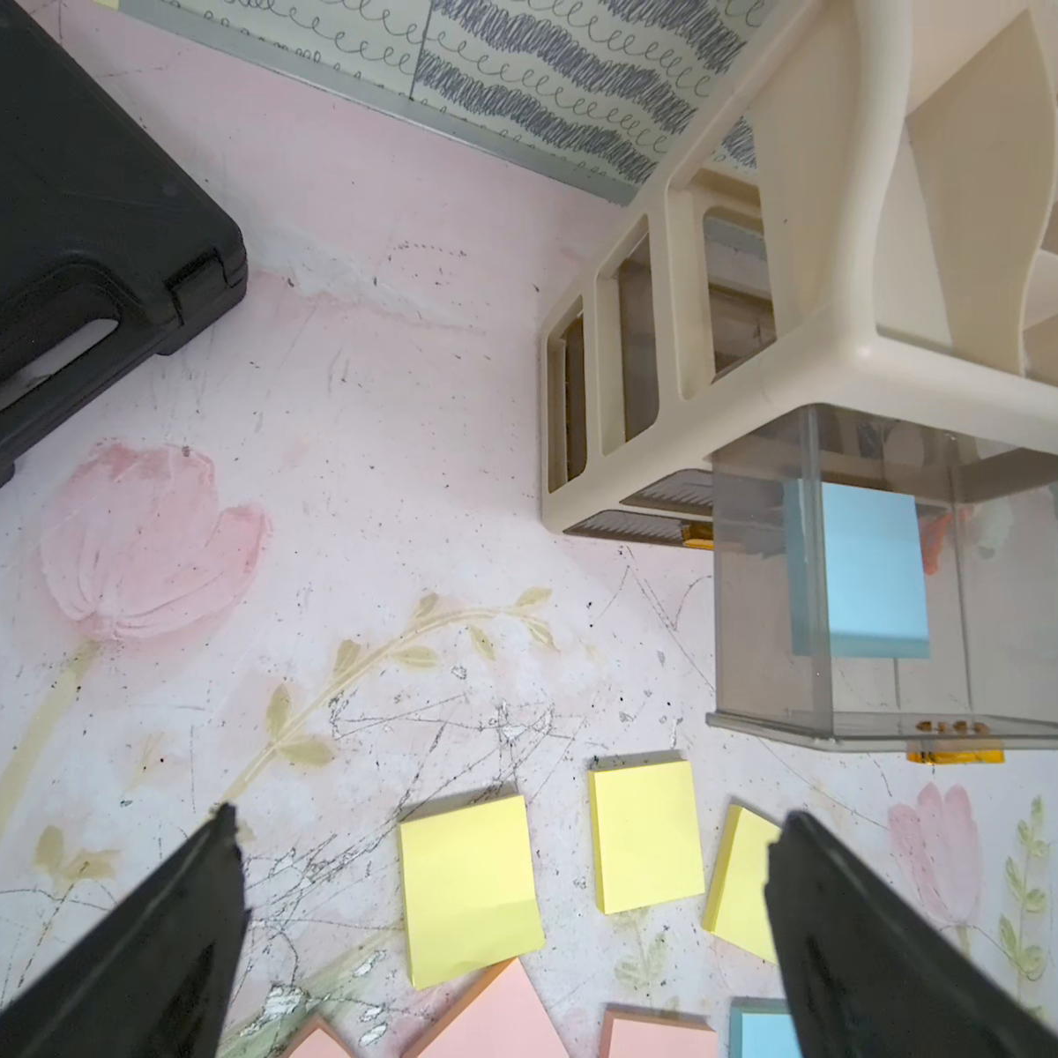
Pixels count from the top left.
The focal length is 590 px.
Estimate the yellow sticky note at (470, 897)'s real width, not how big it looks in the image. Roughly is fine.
8 centimeters.

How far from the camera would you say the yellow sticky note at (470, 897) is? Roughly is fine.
34 centimeters.

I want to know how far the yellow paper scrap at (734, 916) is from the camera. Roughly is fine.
39 centimeters.

